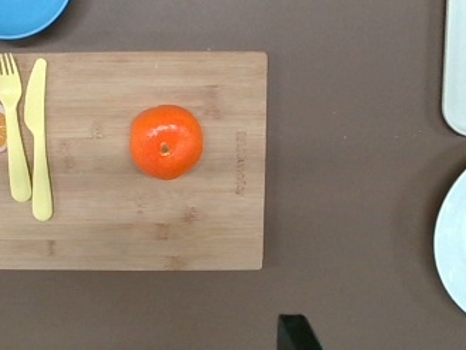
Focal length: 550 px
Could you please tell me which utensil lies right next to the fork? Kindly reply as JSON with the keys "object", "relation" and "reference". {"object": "yellow knife", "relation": "next to", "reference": "fork"}
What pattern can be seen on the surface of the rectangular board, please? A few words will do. Light wood grain with darker flecks
How far in front of the tool tip does the orange near (165, 142) sit along the tool axis, ignoring sideways offset? Answer in meters. about 0.362 m
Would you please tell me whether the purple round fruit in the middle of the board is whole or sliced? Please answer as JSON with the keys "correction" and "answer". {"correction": "The round fruit is orange, not purple.", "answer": "whole"}
